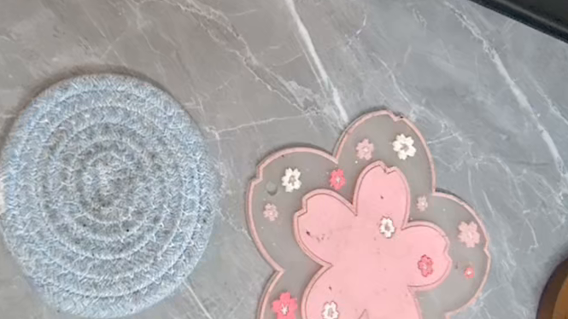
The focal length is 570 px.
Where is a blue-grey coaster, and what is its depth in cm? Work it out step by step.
Location: (108, 196)
Edges: (51, 84), (160, 301)
Size in the image = sqrt((160 - 51)^2 + (301 - 84)^2) = 243 px
True size ≈ 10.8 cm
Distance from the camera = focal length * true size / size in the image = 570 * 10.8 / 243 = 25.3 cm
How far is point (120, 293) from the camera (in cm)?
26.9
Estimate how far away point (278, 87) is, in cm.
31.2
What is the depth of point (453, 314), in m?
0.33
